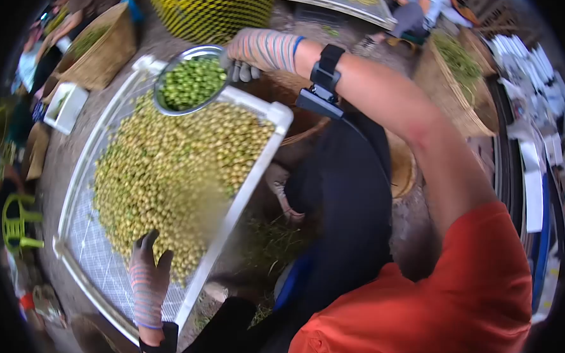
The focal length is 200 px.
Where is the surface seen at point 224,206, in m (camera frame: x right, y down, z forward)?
(-0.128, 0.065, 0.415)

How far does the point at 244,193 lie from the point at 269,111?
0.660ft

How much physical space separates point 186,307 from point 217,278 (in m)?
0.284

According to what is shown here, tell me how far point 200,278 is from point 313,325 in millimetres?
253

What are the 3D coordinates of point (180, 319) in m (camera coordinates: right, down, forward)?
(-0.247, 0.340, 0.324)

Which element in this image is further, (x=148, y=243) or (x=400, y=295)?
(x=148, y=243)

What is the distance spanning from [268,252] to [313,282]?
0.705 feet

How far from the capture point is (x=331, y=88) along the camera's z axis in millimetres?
217

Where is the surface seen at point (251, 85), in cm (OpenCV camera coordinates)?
(-14.2, -41.2, 81.2)

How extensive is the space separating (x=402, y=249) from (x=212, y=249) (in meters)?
0.824

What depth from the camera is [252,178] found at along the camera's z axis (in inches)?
16.29

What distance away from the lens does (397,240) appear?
0.752 m

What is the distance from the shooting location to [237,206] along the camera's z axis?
0.396 meters

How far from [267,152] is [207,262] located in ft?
0.907

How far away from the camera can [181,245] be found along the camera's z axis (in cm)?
39.0

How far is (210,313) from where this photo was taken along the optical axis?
0.592m

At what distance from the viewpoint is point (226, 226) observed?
38.7cm

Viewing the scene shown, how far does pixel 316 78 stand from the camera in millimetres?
216

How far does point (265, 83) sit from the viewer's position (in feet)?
2.738
